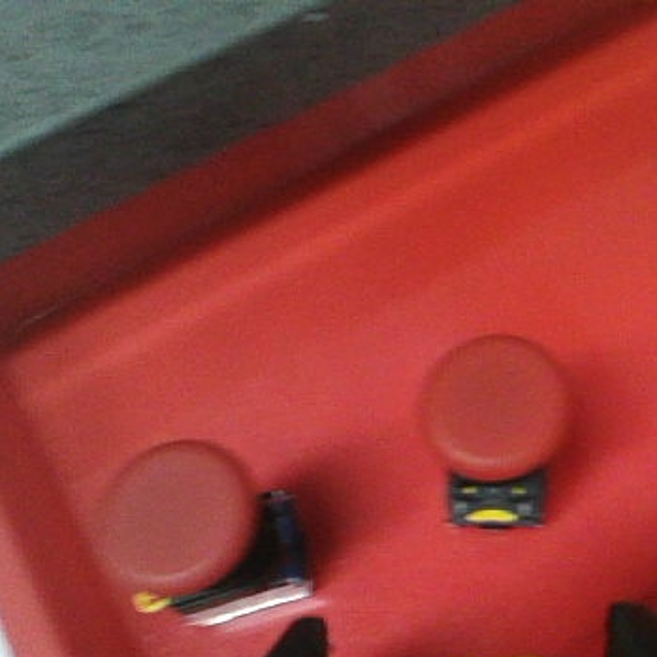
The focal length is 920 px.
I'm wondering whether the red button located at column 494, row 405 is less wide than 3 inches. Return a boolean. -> true
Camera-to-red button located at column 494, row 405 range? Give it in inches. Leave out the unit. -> 9.3
